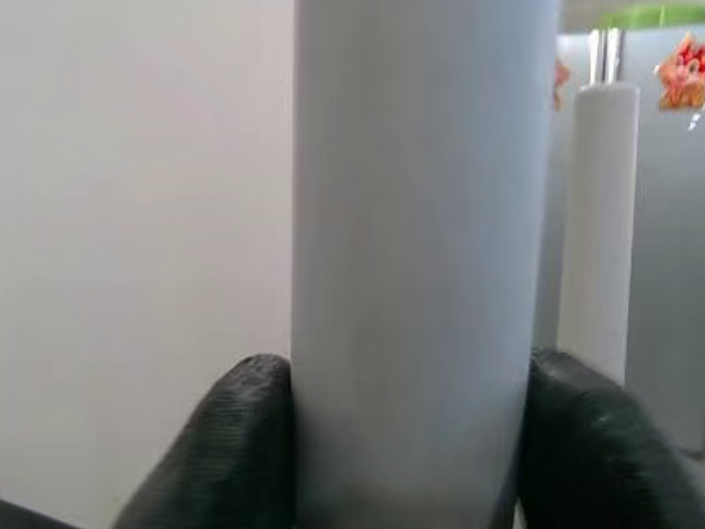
Measured in 3D, the distance from the spot at pixel (350,454) to the spot at pixel (632,487) is three centimetres.
In camera coordinates, the spot at pixel (632,487) has a depth of six centimetres.
Looking through the camera, the spot at pixel (544,28) is about eight centimetres away.
The z-distance from the camera to the spot at pixel (377,307) is eight centimetres.
Relative to the camera, the spot at pixel (359,440) sits at a depth of eight centimetres.
